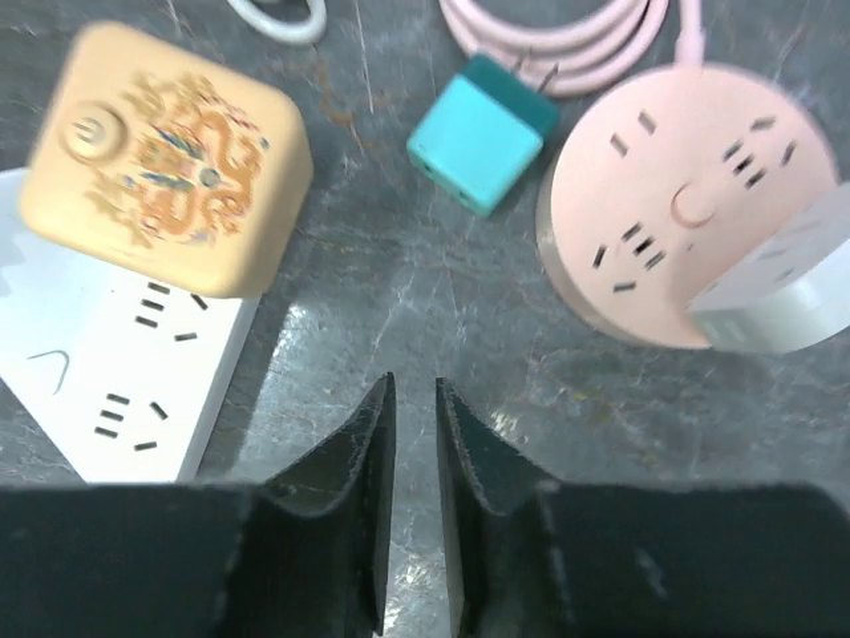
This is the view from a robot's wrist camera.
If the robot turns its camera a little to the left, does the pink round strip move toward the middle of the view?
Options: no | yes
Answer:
no
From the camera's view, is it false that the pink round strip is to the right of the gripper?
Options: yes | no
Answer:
no
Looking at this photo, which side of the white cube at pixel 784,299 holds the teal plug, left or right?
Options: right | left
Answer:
left
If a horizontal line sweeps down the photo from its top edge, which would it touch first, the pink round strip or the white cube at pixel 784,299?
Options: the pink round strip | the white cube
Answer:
the pink round strip
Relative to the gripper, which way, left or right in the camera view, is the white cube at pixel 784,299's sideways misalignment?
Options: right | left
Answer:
right
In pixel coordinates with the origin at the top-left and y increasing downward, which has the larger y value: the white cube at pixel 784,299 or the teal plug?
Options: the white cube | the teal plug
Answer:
the white cube
